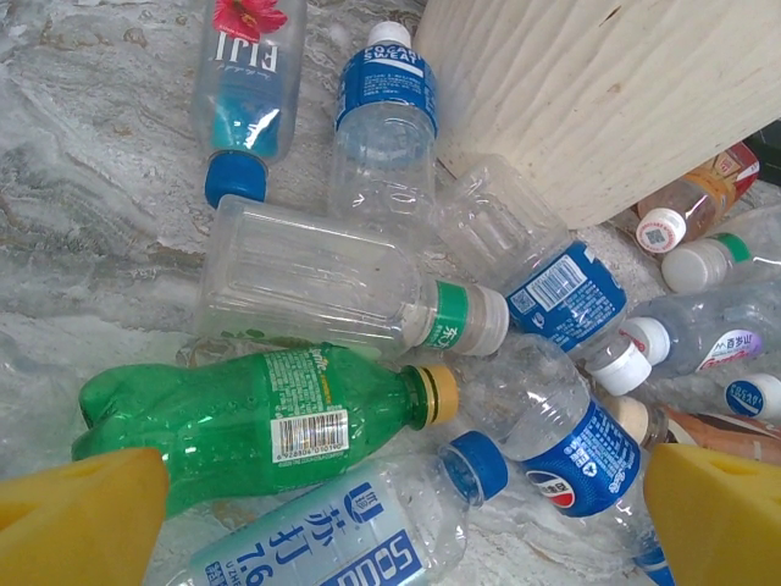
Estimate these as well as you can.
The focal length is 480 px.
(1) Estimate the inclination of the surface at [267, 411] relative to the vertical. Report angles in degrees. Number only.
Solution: 75
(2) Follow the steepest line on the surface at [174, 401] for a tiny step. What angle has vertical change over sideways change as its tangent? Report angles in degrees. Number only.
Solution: 25
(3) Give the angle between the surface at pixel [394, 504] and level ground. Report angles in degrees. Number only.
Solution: 4
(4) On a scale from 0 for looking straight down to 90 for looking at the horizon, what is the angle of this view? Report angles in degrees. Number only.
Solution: 30
